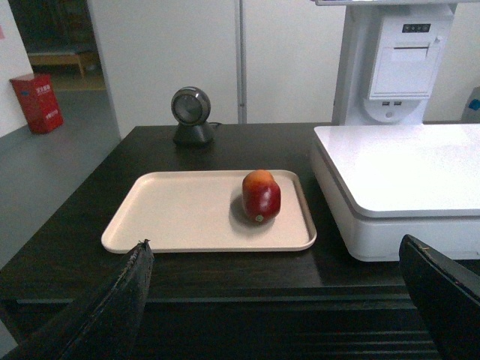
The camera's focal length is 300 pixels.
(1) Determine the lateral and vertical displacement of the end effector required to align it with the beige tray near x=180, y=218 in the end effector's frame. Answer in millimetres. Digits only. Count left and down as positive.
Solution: +111, +215
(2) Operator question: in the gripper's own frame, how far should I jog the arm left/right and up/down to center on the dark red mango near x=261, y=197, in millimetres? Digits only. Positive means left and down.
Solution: -14, +165
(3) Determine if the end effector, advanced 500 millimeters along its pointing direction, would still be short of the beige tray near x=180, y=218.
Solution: No
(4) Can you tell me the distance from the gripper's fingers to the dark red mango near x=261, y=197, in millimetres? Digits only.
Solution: 334
